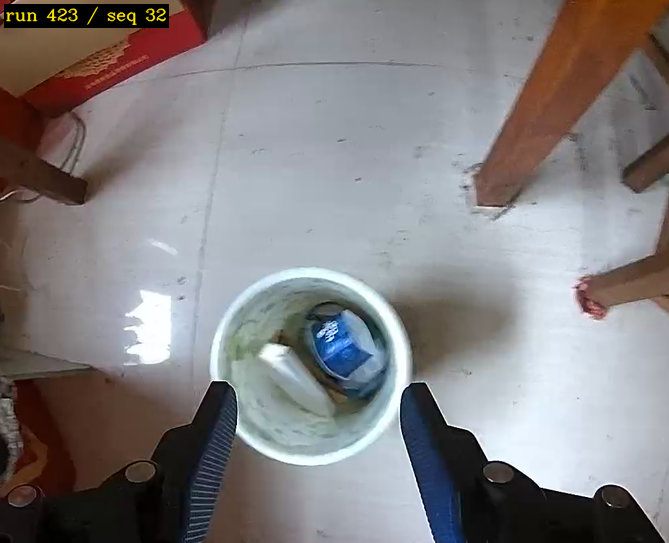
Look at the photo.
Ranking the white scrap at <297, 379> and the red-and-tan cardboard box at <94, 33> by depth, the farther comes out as the red-and-tan cardboard box.
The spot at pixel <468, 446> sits 0.09 m from the camera.
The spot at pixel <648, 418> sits 0.46 m from the camera.
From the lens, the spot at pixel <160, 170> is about 0.60 m away.
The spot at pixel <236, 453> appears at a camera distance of 0.52 m.
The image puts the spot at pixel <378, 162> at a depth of 0.56 m.
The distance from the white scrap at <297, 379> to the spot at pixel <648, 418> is 0.53 m.
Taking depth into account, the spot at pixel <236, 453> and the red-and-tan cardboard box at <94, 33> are 0.69 m apart.
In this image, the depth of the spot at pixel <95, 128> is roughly 0.63 m.
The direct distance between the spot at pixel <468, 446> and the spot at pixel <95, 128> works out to 0.79 m.
